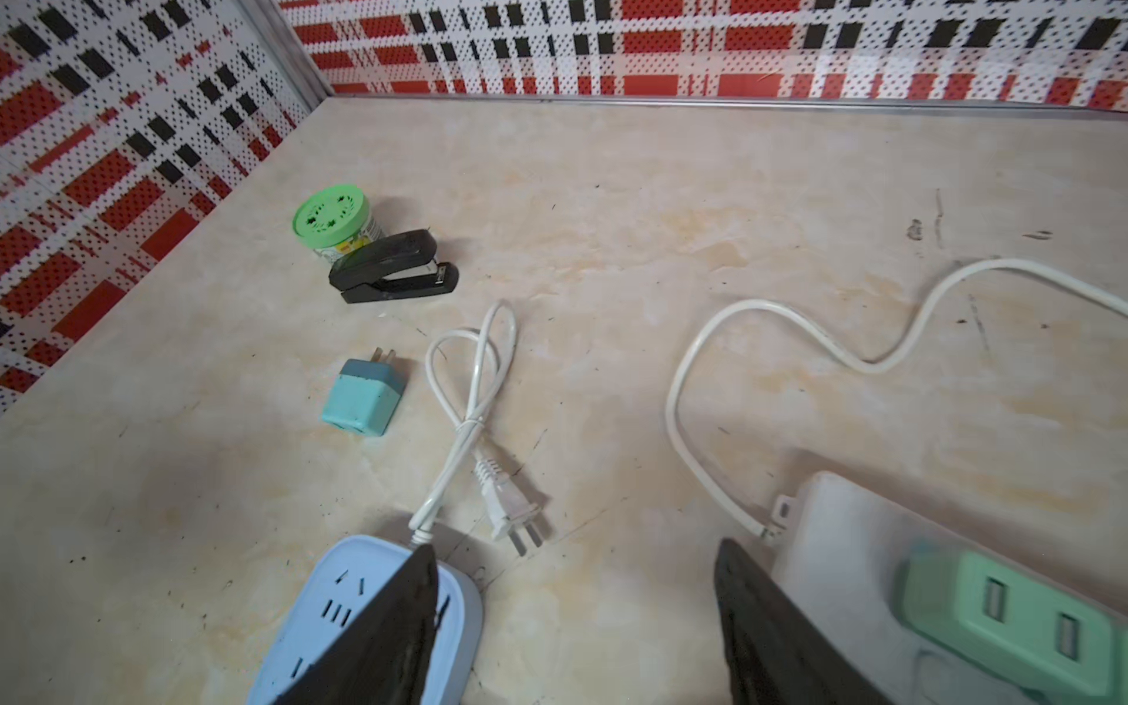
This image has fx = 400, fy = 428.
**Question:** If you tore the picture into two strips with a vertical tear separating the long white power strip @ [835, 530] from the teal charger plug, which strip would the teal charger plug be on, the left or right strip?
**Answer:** left

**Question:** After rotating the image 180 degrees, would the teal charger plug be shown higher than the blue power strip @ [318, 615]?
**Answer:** no

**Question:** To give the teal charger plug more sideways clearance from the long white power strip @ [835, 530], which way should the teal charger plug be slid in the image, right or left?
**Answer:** left

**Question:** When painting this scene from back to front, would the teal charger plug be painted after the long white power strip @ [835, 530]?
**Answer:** no

